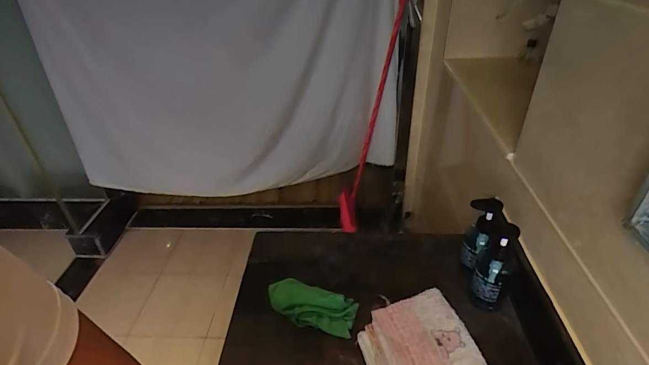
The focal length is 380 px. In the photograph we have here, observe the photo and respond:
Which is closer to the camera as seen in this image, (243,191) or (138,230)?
(243,191)

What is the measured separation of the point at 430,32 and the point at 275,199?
102.9 cm

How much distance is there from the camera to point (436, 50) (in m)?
1.27

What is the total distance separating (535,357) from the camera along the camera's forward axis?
1.844ft

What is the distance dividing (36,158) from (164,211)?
1.869 feet

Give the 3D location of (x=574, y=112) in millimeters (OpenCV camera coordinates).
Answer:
(359, -100, 542)

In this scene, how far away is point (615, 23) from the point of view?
1.471ft

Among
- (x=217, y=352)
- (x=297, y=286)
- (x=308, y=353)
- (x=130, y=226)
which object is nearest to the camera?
(x=308, y=353)

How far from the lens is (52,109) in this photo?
5.007 ft

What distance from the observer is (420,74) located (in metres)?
1.39

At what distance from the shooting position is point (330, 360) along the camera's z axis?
23.46 inches

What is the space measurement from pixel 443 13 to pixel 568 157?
28.68 inches

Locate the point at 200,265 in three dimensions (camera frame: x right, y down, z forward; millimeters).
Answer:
(-559, 373, 1693)

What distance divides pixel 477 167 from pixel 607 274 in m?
1.14

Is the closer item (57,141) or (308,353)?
(308,353)

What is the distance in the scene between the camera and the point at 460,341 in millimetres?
516

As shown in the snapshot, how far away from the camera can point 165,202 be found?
1.87 metres

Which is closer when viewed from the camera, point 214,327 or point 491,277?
point 491,277

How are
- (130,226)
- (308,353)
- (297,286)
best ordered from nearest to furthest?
(308,353), (297,286), (130,226)

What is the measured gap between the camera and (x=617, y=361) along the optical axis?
0.45 m

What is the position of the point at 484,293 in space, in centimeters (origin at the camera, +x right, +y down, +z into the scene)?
(27.1, 18.8, 64.0)

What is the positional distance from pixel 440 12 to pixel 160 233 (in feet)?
5.21

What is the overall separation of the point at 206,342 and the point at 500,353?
1.10 metres
